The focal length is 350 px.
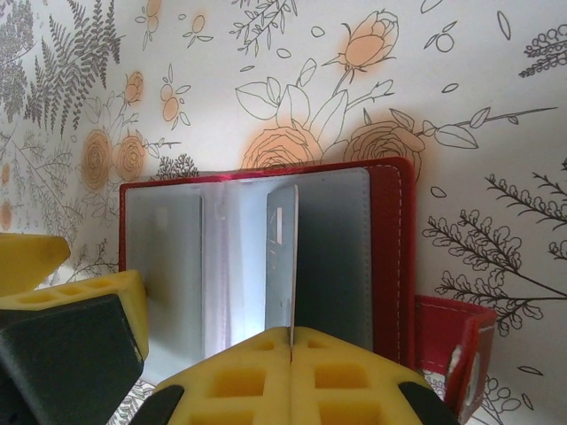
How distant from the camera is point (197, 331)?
5.90 inches

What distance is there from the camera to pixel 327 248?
114mm

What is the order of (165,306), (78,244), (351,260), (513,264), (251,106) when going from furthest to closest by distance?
(78,244) → (165,306) → (251,106) → (351,260) → (513,264)

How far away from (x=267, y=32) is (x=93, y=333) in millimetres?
131

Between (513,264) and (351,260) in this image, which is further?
(351,260)

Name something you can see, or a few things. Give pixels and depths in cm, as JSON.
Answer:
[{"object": "bench", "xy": [496, 106], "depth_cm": 9.2}]

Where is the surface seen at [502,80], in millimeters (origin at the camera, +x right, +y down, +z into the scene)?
(58, -35, 91)

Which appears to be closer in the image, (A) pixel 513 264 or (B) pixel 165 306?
(A) pixel 513 264

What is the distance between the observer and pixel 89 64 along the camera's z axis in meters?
0.227

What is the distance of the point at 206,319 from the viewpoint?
14.7cm

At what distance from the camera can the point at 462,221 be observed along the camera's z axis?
9.6 cm

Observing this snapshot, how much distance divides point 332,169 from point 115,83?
16.1cm

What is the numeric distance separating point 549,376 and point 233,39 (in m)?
0.159

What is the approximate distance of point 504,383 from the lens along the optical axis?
0.090 metres

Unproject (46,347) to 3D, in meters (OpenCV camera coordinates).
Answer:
(-0.076, 0.043, 0.108)

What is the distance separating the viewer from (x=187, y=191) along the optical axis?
0.153 metres

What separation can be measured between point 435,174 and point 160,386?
88 mm

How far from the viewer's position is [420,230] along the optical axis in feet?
0.338
